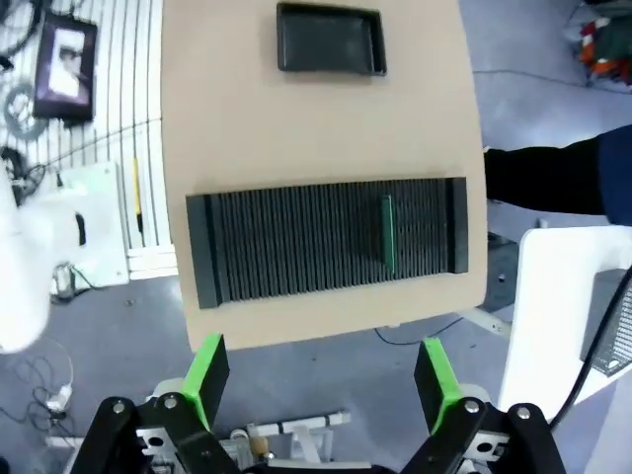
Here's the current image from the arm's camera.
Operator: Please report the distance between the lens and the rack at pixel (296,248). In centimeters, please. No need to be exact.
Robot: 57cm.
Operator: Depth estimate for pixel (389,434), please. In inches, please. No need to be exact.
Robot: 69in.
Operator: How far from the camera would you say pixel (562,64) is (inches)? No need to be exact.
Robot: 67in.
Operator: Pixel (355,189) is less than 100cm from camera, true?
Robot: Yes.
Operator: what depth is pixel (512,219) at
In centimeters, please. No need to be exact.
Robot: 173cm.
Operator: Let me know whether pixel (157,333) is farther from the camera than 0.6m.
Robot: Yes.
